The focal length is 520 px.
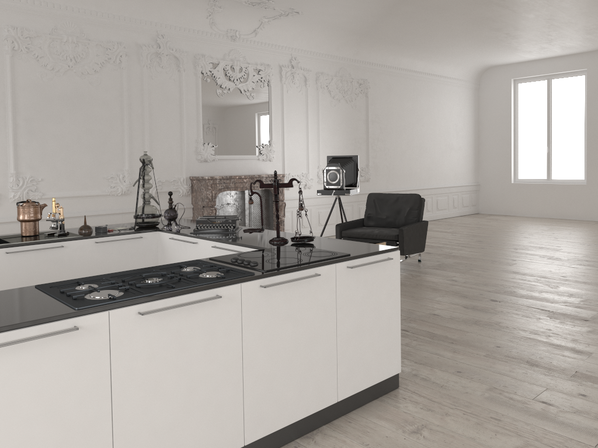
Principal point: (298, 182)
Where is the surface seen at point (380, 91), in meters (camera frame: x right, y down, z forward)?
(1.72, -1.93, 10.89)

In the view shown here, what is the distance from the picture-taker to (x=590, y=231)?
10031 millimetres

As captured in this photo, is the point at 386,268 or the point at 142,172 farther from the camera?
the point at 142,172

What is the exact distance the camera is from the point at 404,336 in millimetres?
4165

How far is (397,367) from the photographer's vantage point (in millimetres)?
3193

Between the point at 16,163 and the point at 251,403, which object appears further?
the point at 16,163

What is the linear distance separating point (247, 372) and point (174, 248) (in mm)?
1897

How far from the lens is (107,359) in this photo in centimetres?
196

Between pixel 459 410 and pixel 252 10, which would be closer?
pixel 459 410

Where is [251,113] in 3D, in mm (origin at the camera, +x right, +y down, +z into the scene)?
(-793, -1156, 8605)

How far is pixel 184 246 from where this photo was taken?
3994 millimetres

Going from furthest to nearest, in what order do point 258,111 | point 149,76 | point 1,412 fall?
point 258,111
point 149,76
point 1,412

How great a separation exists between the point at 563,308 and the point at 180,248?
11.8 ft

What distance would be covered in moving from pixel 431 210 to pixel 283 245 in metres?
9.50

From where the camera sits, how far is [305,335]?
2.66 m

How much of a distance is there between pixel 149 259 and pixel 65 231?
0.71 m

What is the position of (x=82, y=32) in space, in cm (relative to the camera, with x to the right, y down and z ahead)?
(-281, -195, 672)

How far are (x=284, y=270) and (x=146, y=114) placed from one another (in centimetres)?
538

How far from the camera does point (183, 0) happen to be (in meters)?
7.39

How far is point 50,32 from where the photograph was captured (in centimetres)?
646

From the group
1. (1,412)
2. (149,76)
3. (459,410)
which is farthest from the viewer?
(149,76)

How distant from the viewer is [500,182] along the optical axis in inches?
524

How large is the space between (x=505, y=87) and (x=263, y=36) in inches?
289
